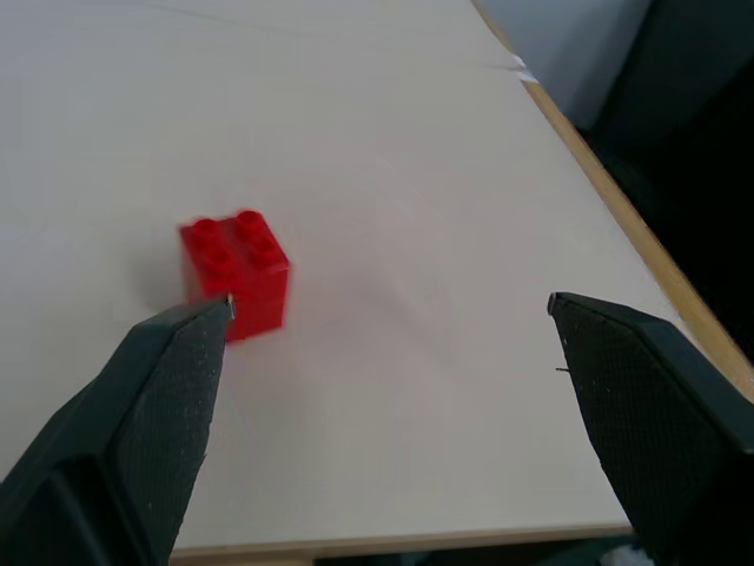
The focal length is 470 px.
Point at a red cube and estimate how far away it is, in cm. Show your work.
Location: (233, 256)
Endpoints: (226, 218), (248, 337)
Size in the image = √((248 - 226)² + (337 - 218)²) = 121 px
Actual size ≈ 4.4 cm
Distance = focal length × actual size / size in the image = 470 × 4.4 / 121 = 17.1 cm
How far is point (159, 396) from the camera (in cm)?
6.6
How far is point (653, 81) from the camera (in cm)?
82.1
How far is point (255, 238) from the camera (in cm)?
16.2
